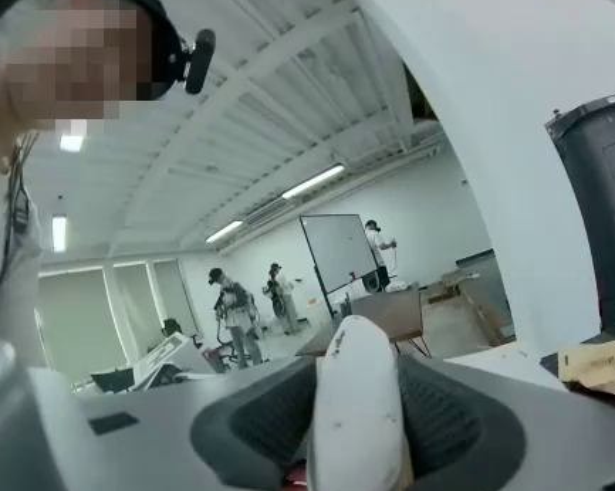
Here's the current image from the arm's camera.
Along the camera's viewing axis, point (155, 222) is 422cm out.
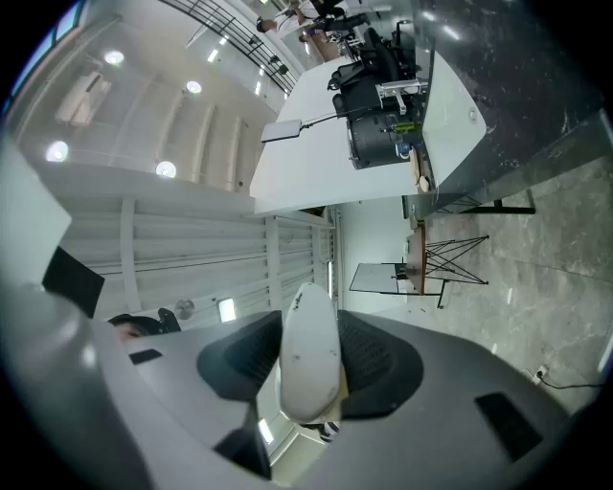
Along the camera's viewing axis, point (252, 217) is 226cm out.
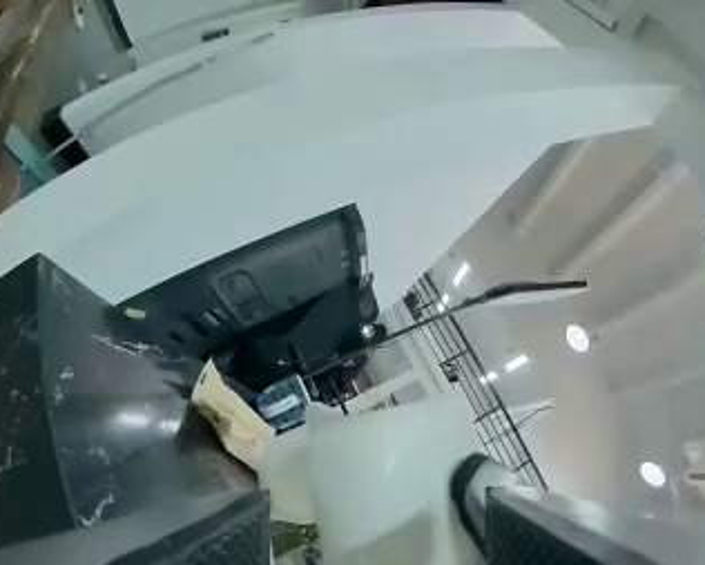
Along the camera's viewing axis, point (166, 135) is 70cm out.
